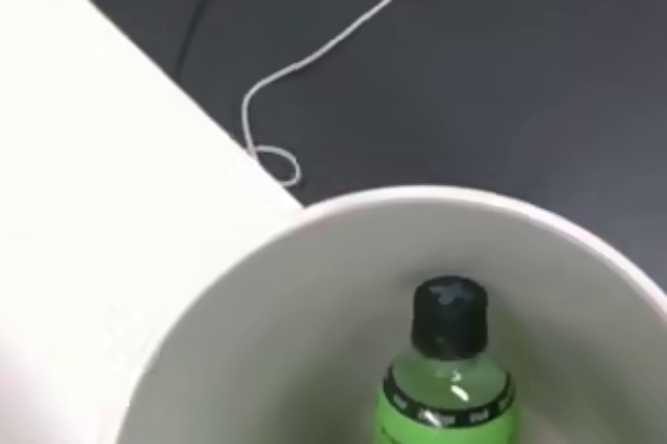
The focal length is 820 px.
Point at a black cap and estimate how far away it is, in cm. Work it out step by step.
Location: (442, 315)
Edges: (449, 276), (449, 359)
Size in pixels = 359 − 276 = 83 px
Actual size ≈ 3.4 cm
Distance from the camera = focal length × actual size ÷ size in pixels = 820 × 3.4 ÷ 83 = 33.6 cm
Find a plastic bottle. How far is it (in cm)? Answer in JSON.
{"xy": [447, 428], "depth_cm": 32.8}
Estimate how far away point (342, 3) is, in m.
1.49
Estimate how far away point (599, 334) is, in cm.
31.4
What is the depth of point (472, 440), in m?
0.33
